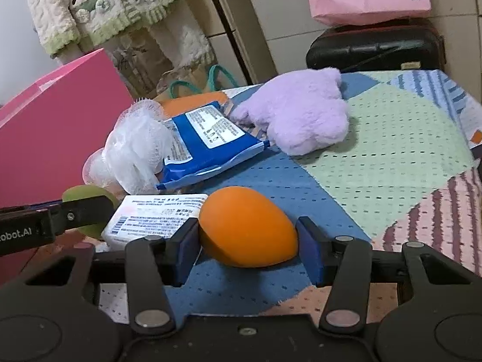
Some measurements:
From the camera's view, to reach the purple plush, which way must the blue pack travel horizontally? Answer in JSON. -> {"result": "right"}
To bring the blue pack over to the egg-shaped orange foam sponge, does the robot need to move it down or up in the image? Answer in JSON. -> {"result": "down"}
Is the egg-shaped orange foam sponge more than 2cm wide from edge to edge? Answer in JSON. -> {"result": true}
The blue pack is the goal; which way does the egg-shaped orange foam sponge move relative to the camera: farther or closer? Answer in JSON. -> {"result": "farther"}
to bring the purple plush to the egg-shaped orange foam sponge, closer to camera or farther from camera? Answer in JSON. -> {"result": "closer"}
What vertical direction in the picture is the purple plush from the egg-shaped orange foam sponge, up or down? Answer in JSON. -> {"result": "up"}
